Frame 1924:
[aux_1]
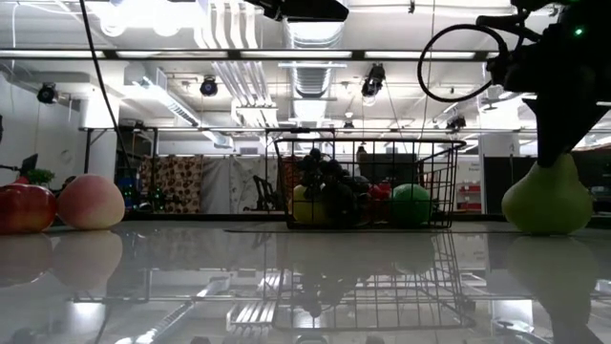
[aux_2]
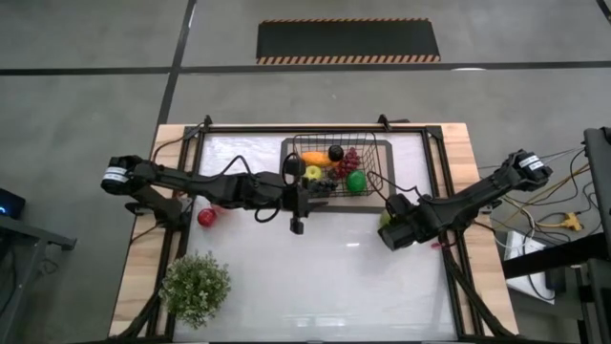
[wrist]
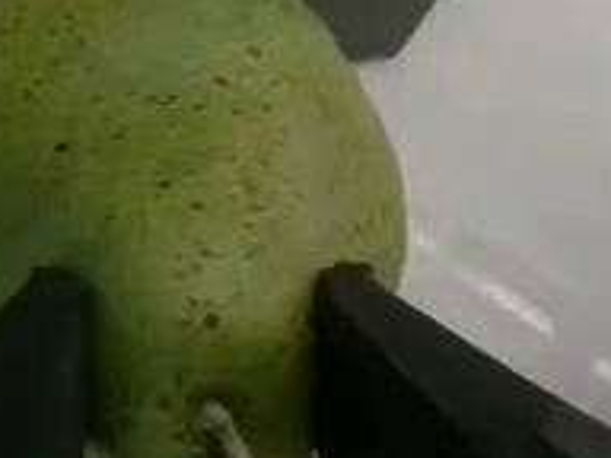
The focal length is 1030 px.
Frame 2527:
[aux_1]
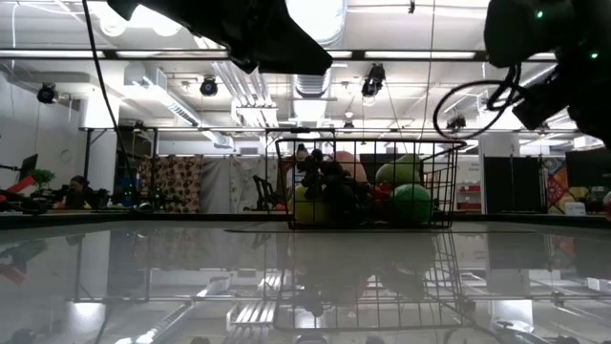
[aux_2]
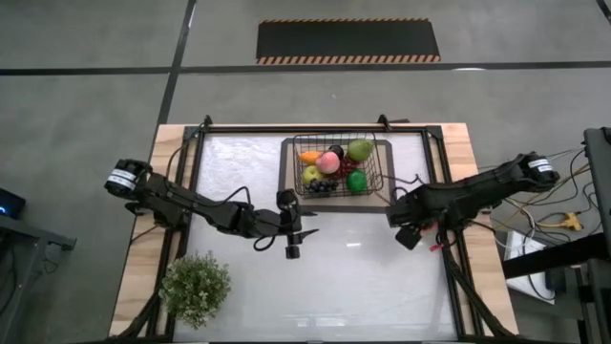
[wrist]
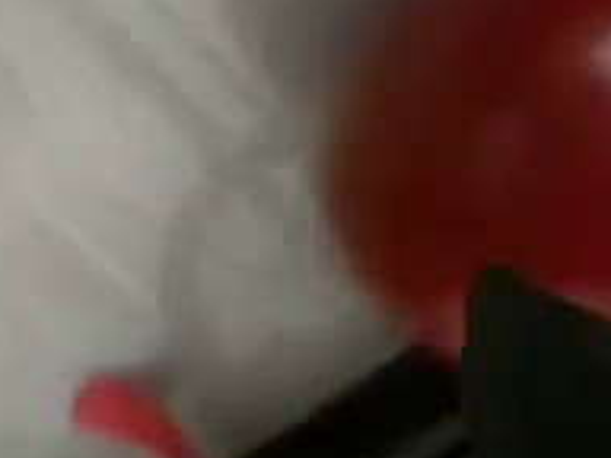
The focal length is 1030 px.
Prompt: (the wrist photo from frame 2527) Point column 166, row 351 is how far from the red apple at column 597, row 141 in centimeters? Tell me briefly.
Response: That's roughly 8.5 cm.

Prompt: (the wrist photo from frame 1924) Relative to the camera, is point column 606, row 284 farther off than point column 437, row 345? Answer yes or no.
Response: yes

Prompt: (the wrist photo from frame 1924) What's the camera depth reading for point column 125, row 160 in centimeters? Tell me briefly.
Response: The depth is 10.6 cm.

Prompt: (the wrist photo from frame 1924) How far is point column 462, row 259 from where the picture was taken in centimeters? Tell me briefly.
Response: It's about 20.9 cm away.

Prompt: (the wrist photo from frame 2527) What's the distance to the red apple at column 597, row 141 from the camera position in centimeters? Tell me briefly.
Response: The camera is 14.5 cm from the red apple at column 597, row 141.

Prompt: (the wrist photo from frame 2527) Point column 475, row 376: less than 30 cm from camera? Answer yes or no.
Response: yes

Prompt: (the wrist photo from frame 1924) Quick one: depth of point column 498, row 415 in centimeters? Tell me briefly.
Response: Its depth is about 7.9 cm.

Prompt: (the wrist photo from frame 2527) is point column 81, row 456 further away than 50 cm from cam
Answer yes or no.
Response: no

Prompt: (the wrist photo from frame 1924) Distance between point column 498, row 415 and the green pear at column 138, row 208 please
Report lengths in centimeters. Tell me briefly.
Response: Looks like 4.2 cm.

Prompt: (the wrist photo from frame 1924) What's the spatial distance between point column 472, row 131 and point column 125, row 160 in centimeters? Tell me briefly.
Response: ~11.4 cm

